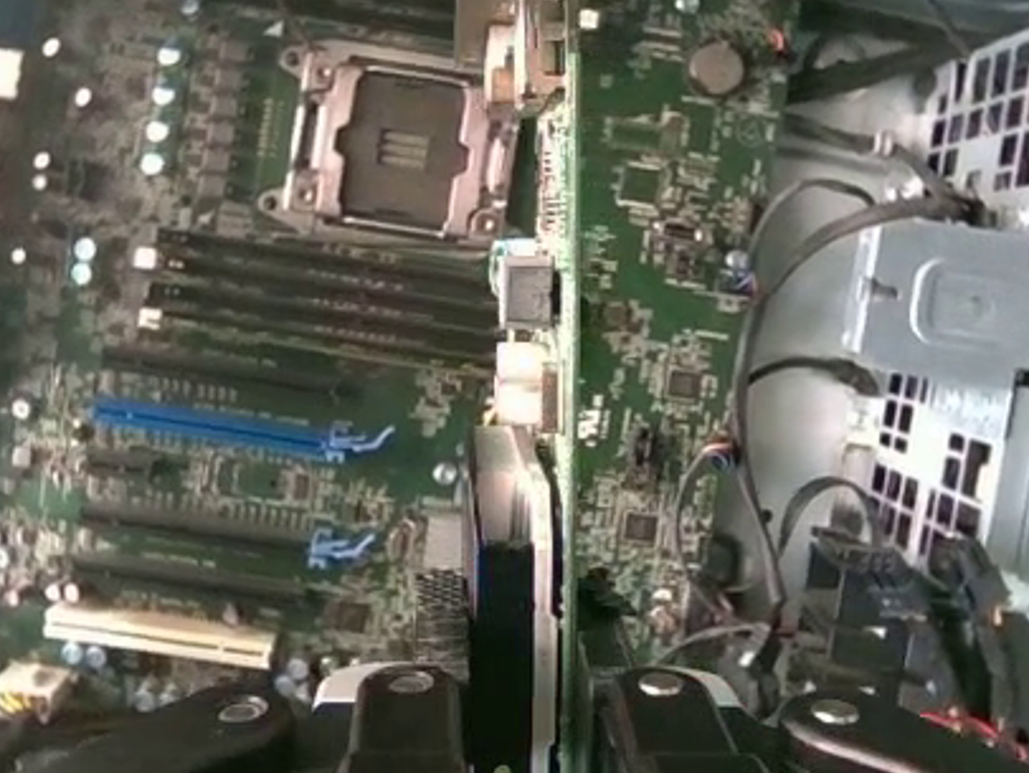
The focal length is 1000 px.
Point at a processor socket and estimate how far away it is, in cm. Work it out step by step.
Position in the image: (404, 153)
Opposite edges: (294, 132), (510, 161)
Size in the image = √((510 - 294)² + (161 - 132)²) = 218 px
Real size ≈ 8.3 cm
Distance = focal length · real size / size in the image = 1000 · 8.3 / 218 = 38.1 cm
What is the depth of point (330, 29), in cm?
38.1
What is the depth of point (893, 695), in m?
0.32
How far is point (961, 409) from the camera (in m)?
0.34
